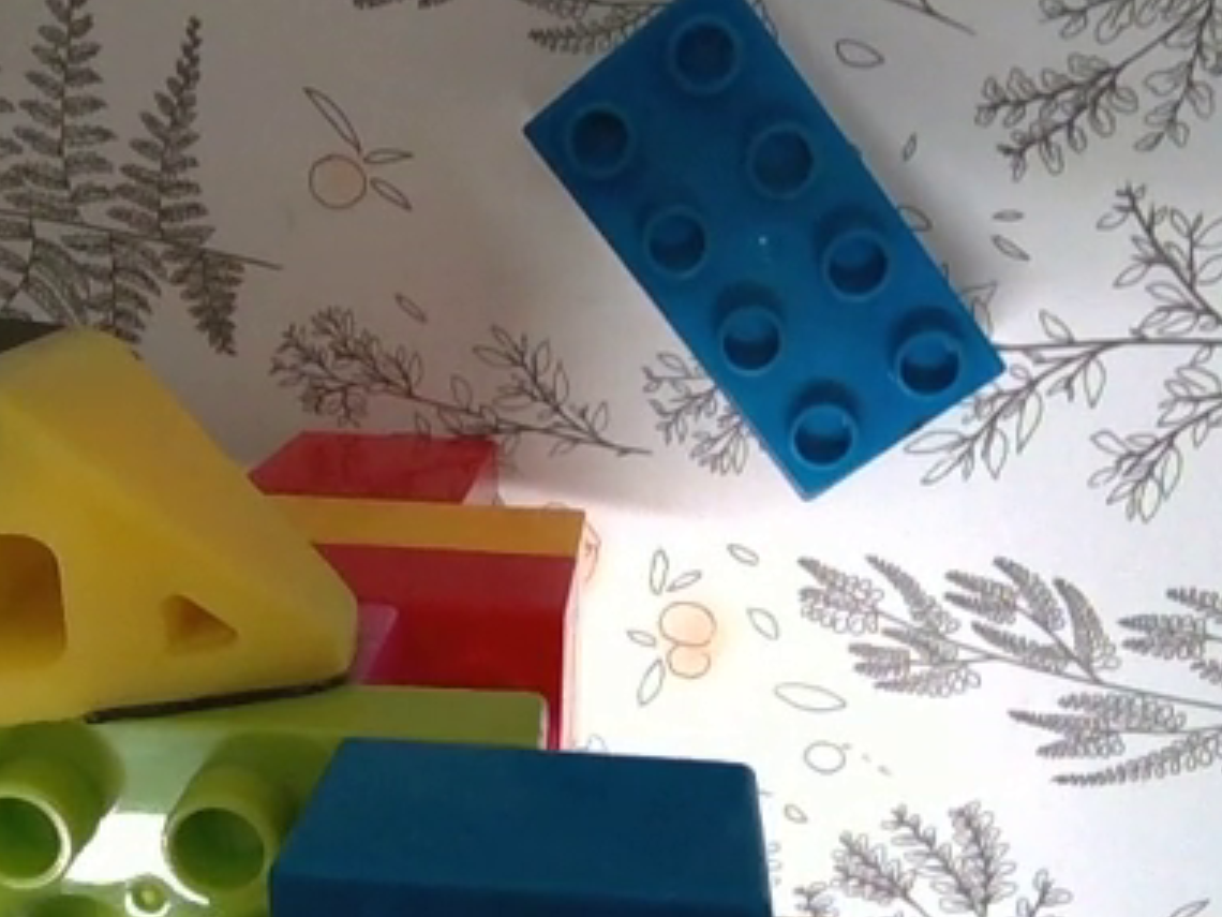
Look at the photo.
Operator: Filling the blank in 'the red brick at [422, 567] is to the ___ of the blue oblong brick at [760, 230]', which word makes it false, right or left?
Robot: right
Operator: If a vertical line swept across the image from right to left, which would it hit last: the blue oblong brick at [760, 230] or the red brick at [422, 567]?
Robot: the red brick
